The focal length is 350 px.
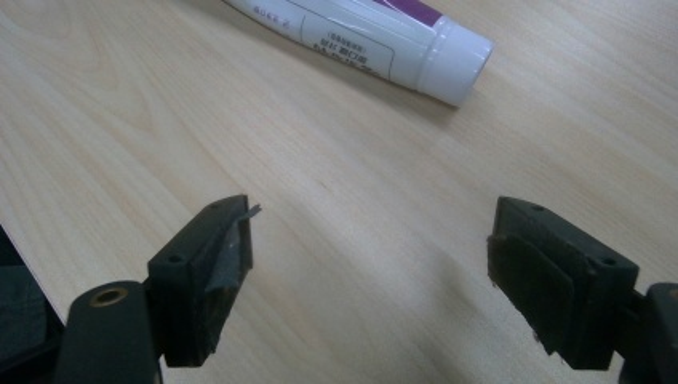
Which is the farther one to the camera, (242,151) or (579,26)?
(579,26)

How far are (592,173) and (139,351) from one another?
0.161m

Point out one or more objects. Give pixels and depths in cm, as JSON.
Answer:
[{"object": "toothpaste tube", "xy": [360, 37], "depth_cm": 13.9}]

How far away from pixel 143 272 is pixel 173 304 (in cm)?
7.0

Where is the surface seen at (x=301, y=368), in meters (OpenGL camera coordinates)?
(-0.012, -0.056, -0.111)

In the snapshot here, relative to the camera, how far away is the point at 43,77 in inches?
6.21

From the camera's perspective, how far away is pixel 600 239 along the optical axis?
0.127 meters

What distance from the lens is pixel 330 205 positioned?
0.133 metres

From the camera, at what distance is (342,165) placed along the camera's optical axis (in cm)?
13.9

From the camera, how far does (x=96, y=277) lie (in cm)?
12.2

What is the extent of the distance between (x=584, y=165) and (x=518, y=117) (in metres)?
0.032

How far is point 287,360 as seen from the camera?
0.111 metres

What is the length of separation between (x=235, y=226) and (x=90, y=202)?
84mm

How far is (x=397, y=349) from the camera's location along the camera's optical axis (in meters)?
0.113

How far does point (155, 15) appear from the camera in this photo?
17.3 cm

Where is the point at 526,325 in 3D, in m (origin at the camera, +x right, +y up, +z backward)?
(0.063, -0.044, -0.115)

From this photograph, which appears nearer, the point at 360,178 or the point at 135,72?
the point at 360,178

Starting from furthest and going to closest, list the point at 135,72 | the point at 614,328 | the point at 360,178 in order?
the point at 135,72 → the point at 360,178 → the point at 614,328
